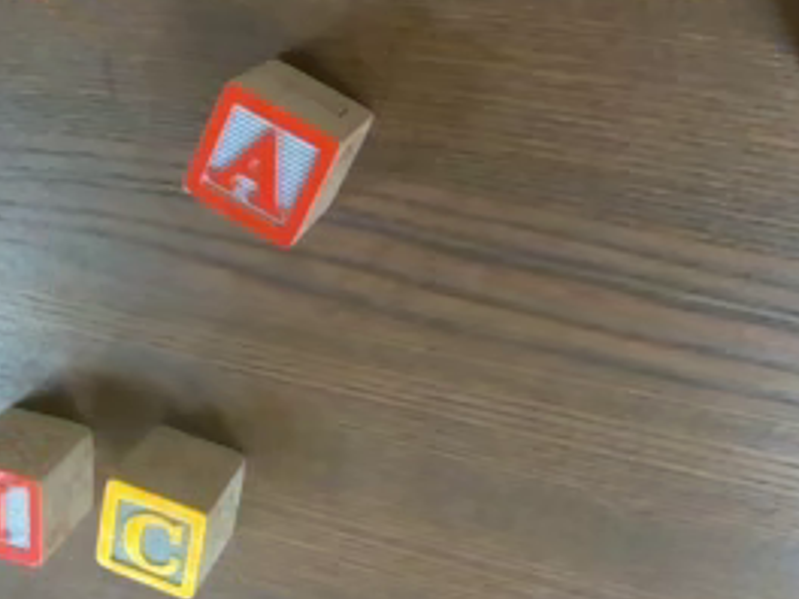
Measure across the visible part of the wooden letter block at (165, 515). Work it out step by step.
Actual size: about 4.0 cm
Edges: (143, 581), (193, 438)
Apparent size = sqrt((193 - 143)^2 + (581 - 438)^2) = 151 px
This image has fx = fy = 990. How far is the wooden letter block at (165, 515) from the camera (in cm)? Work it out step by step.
Depth = focal length * actual size / apparent size = 990 * 4.0 / 151 = 26.2 cm
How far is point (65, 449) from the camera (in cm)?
28.5
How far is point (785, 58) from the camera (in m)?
0.215
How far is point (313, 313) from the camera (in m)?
0.266
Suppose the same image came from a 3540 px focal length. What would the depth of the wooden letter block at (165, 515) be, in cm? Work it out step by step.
Depth = focal length * actual size / apparent size = 3540 * 4.0 / 151 = 93.8 cm
